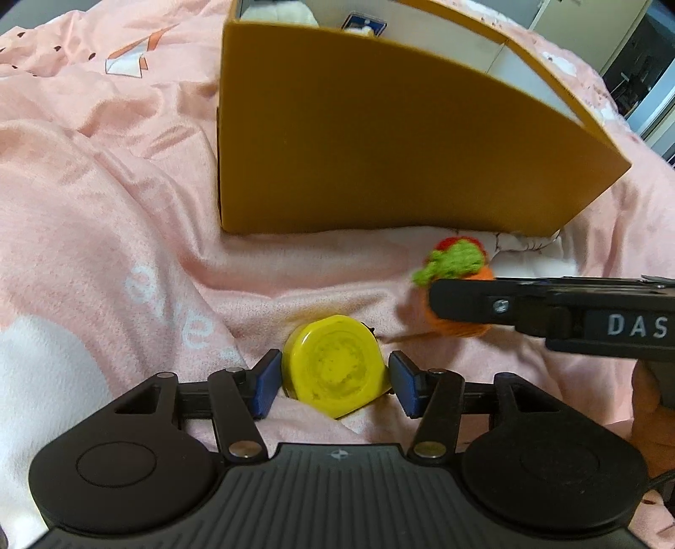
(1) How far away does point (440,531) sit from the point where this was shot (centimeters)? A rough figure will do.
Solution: 4 cm
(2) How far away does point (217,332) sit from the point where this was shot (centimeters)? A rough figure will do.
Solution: 13 cm
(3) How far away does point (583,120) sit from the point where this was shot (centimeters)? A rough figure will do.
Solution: 19 cm
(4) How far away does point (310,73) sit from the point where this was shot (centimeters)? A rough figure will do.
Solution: 9 cm
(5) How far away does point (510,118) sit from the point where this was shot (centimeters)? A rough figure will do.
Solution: 12 cm
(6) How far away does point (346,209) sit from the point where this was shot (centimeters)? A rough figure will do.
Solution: 16 cm
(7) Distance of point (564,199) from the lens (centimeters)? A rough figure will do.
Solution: 19 cm
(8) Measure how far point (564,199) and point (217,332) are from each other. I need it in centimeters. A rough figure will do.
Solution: 25 cm
